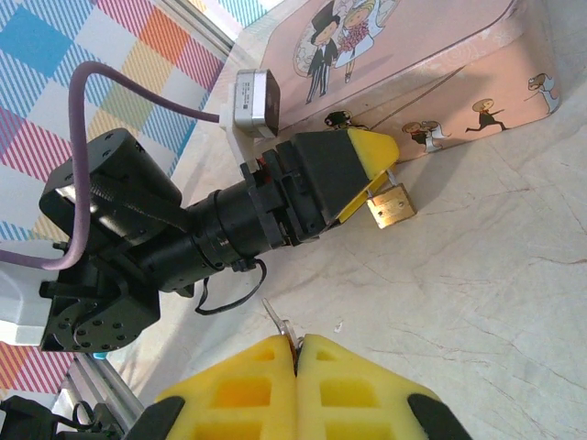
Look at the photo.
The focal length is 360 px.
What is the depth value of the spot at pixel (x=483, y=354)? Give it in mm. 201
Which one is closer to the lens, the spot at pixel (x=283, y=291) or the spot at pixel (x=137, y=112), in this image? spot at pixel (x=283, y=291)
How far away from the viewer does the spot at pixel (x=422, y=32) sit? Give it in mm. 222
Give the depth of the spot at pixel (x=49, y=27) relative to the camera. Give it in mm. 646
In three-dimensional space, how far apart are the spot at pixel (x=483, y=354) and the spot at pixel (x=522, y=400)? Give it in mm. 27
